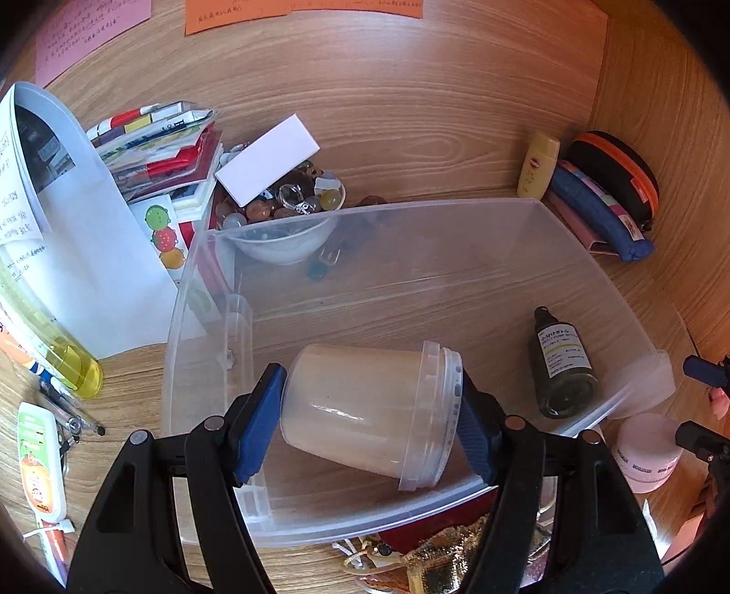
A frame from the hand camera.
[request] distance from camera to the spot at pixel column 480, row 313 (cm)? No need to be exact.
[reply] 21 cm.
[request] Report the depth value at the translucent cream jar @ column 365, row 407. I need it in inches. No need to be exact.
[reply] 4 in.
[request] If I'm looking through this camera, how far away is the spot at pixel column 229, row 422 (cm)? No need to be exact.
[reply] 7 cm.
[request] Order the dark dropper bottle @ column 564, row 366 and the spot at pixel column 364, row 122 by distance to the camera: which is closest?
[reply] The dark dropper bottle @ column 564, row 366.
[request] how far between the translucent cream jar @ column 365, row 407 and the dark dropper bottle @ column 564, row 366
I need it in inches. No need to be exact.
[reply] 5 in.
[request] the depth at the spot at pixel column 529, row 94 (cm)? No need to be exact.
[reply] 24 cm.
